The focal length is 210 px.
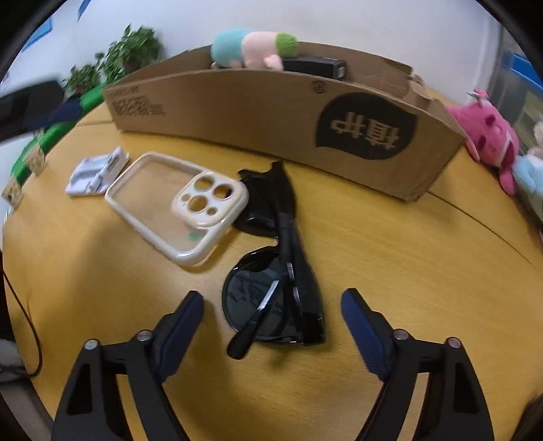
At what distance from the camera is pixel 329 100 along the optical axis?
0.114 metres

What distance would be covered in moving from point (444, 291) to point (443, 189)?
12.5 cm

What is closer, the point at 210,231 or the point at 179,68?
the point at 210,231

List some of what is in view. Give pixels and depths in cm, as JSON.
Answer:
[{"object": "folded sunglasses", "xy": [278, 281], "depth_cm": 11.3}, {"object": "stand", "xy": [98, 173], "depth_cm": 16.7}, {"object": "phone case", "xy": [176, 203], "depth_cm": 14.3}]

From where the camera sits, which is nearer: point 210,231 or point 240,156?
point 210,231

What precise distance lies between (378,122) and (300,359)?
0.156 meters

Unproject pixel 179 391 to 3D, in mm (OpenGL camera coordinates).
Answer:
(-56, -95, -91)

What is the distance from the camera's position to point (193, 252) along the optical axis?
127 mm

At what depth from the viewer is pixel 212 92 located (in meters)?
0.141

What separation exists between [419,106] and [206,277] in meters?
0.296

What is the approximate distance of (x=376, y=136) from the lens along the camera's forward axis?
0.394 feet

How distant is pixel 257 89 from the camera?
126 millimetres

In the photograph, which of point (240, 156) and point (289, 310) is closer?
point (289, 310)

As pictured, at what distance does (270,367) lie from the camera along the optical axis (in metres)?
0.102

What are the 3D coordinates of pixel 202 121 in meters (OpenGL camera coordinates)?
(-0.069, 0.113, -0.176)

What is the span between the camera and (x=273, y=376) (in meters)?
0.099

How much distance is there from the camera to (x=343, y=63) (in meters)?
0.289

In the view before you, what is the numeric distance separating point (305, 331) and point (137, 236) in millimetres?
145
